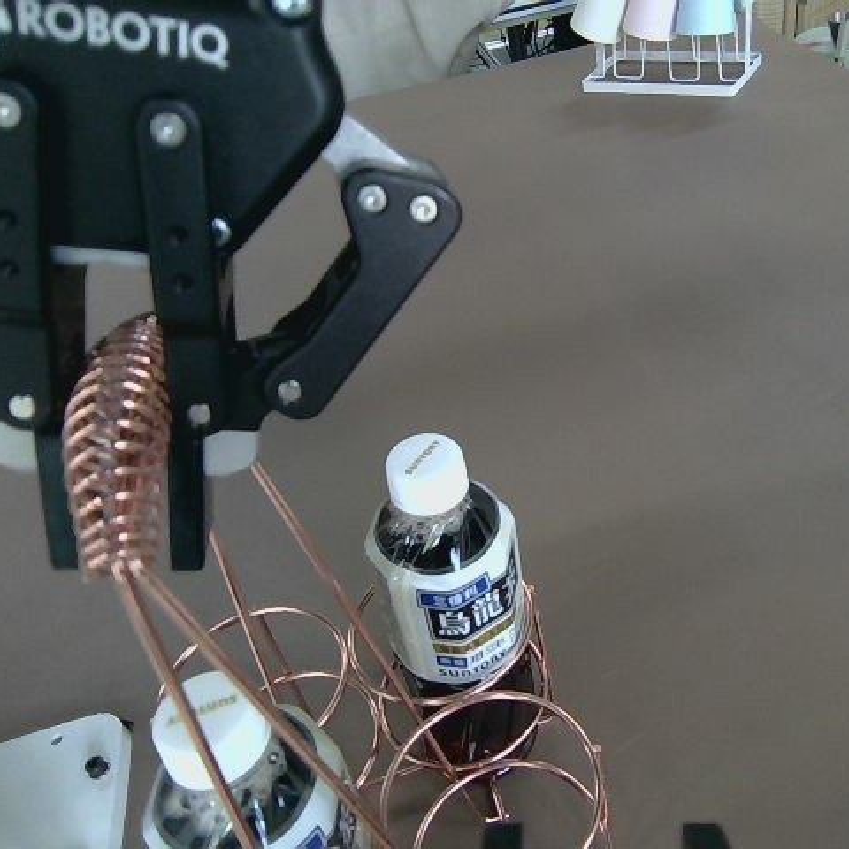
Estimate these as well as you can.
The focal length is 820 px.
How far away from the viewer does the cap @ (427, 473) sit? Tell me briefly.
About 30.6 cm.
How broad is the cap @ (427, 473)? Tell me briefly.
Probably around 2.9 cm.
